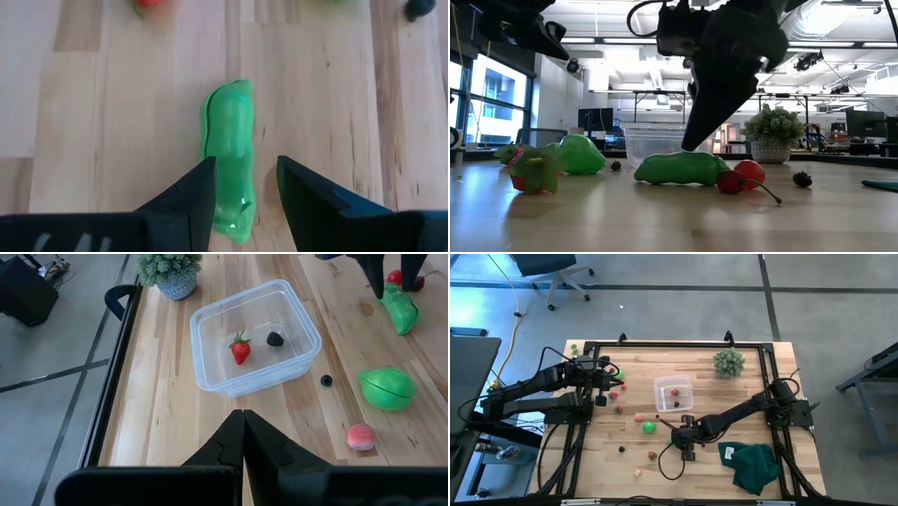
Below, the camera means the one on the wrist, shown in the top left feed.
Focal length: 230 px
In the gripper frame, how far must I translate up or down so I'm aligned with the long green toy vegetable @ <229, 168>, in centimetres? Reply in plain English.
Looking through the wrist camera, the vertical separation between the gripper's forward line and the long green toy vegetable @ <229, 168> is 0.4 centimetres down.
Depth estimate for the long green toy vegetable @ <229, 168>, please. Give it in centimetres. Reply in plain English.
The distance between the lens and the long green toy vegetable @ <229, 168> is 11.4 centimetres.
